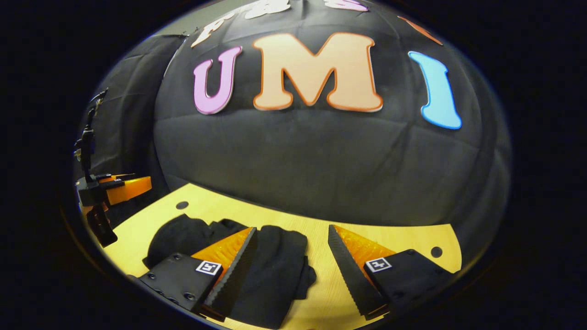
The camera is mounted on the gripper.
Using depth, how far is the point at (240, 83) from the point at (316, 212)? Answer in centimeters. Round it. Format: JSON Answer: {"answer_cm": 56}
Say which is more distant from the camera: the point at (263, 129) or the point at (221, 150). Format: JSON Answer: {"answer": "point at (221, 150)"}
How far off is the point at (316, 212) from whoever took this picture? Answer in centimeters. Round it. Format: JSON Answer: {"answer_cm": 49}
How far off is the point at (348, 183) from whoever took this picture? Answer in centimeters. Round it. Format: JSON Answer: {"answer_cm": 42}
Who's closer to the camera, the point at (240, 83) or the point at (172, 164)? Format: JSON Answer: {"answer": "point at (240, 83)"}
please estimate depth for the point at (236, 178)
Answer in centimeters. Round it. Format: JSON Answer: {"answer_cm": 54}
